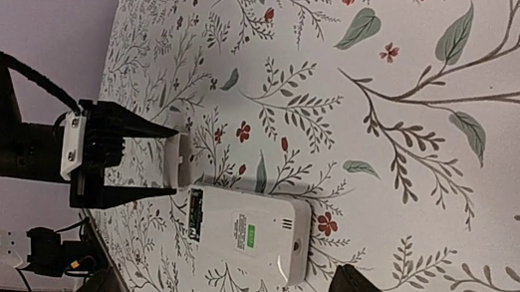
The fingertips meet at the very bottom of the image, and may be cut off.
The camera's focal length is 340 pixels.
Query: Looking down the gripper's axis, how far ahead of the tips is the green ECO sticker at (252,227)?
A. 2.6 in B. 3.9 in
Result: B.
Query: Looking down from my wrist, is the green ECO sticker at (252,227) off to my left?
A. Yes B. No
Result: B.
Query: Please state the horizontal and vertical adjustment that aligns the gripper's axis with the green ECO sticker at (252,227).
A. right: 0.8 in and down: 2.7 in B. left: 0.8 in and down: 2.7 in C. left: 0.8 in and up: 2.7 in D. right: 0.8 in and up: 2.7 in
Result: A.
